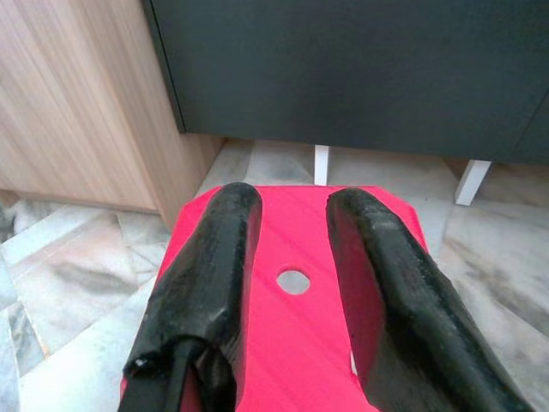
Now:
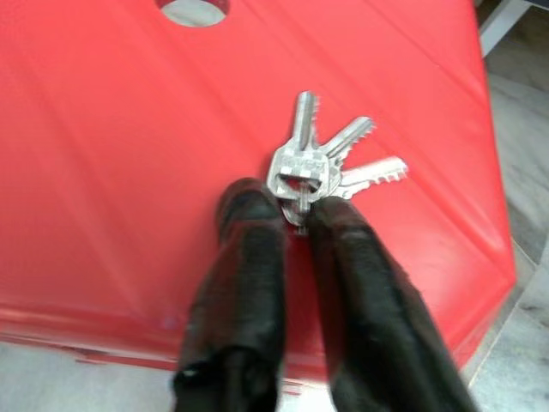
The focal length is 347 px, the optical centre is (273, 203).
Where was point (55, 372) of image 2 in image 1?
out of view
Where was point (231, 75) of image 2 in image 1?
[304, 308]
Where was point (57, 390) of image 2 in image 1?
out of view
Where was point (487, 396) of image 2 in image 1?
out of view
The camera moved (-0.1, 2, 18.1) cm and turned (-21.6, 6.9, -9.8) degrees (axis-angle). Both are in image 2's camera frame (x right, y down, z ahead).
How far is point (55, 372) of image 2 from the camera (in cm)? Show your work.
In image 1: out of view, so can't triangulate
Estimated depth ≈ 44.2 cm
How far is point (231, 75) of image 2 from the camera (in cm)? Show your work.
In image 1: (304, 308)
Lens distortion: small
Without the rotation = (304, 308) rotated by (21.6, -6.9, 9.8) degrees = (255, 175)
Parallax in y = 175 - 75 = 100 px
Pixels from centre = 175 - 203 = -28 px
Depth = (focal length · move down - pixels from centre · move ahead) / parallax = (347 · 2 - (-28) · 18.1) / 100 = (694 - (-506.8)) / 100 = 1200.8 / 100 = 12.0 cm
